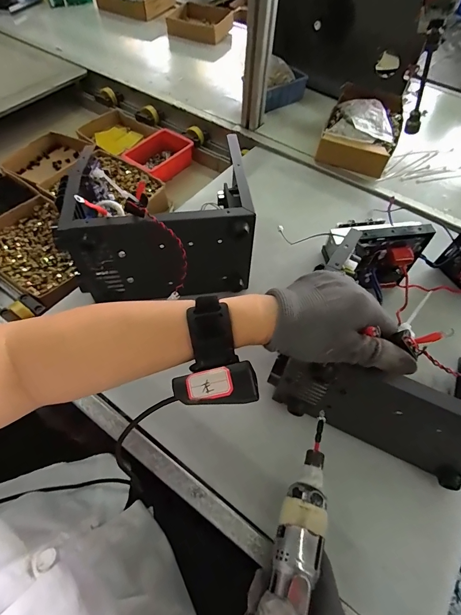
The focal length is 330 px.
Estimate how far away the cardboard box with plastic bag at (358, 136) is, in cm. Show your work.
Edges: (374, 89), (350, 171)
Physical size ≈ 18.3 cm
Apparent size = √((374 - 350)² + (171 - 89)²) = 85 px
Distance = focal length · physical size / apparent size = 330 · 18.3 / 85 = 71.0 cm
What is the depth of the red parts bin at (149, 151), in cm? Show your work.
Edges: (122, 157), (193, 144)
Physical size ≈ 16.8 cm
Apparent size = √((193 - 122)² + (157 - 144)²) = 72 px
Distance = focal length · physical size / apparent size = 330 · 16.8 / 72 = 77.0 cm
